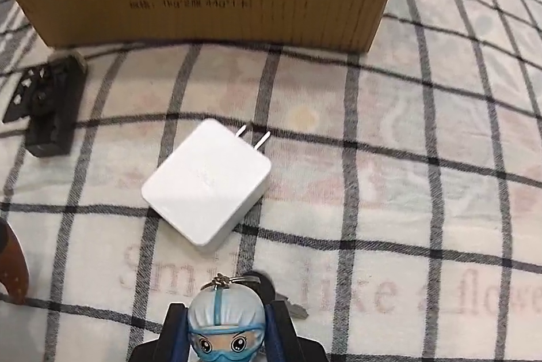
<question>To pick up the white charger, how wide is it across?</question>
<answer>Roughly 5.3 cm.</answer>
<question>Order the white charger and the doctor-figure keychain by distance to the camera: which is closest?</question>
<answer>It looks like the doctor-figure keychain is nearer.</answer>
<question>Camera-to-checked cloth range?</question>
<answer>I'd estimate 17.1 cm.</answer>
